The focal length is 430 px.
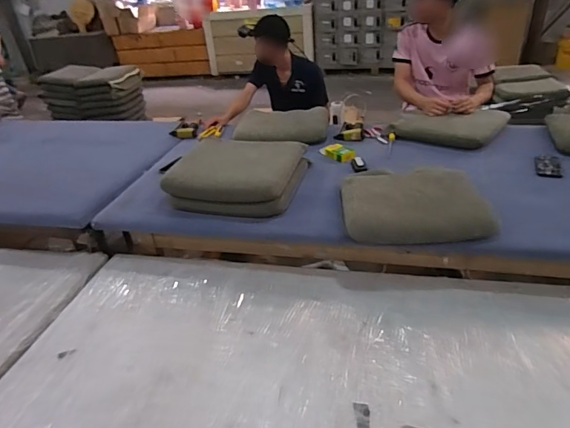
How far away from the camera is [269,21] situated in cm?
230.0

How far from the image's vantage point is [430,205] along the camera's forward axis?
4.160ft

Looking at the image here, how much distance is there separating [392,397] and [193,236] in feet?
3.020

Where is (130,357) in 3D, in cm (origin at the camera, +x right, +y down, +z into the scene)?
(-42.2, 39.1, 117.8)

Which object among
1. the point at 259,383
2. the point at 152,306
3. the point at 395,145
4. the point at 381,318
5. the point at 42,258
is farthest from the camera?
the point at 395,145

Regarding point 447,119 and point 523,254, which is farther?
point 447,119

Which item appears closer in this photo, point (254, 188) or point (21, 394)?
point (21, 394)

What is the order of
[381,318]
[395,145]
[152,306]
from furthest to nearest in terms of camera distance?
1. [395,145]
2. [152,306]
3. [381,318]

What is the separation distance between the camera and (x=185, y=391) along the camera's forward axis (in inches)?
41.97

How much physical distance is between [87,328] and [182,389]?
407mm

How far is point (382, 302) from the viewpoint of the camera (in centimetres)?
125.5

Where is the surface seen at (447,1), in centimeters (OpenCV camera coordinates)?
(74.6, -97.6, 198.1)

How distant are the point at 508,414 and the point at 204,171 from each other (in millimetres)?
1158

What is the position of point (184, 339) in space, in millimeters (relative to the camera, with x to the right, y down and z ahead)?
(-284, 354, 1217)

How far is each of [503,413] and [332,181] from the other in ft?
3.125

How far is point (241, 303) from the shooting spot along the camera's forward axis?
4.354ft

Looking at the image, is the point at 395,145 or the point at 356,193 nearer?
the point at 356,193

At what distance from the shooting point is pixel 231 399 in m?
1.042

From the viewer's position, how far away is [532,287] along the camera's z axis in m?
1.281

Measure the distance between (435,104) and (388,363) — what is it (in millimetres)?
1369

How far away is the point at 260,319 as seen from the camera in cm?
126.7

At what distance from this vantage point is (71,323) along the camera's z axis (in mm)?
1313

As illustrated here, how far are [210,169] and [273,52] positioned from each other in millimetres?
1100
